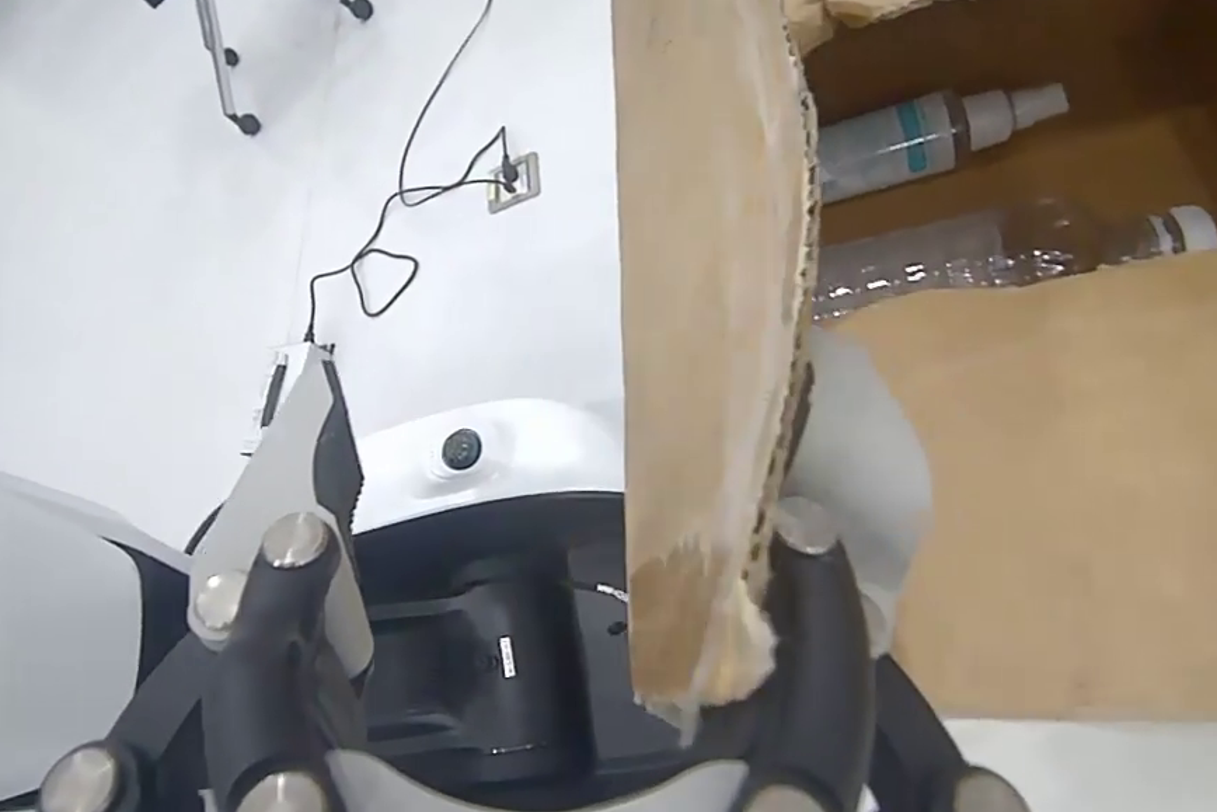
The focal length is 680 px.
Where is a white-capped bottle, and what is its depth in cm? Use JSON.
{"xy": [921, 136], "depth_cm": 30.7}
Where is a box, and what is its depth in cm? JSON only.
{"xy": [1202, 476], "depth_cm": 13.3}
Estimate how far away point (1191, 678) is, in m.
0.117
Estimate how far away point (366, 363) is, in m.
1.408
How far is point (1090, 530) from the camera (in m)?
0.135
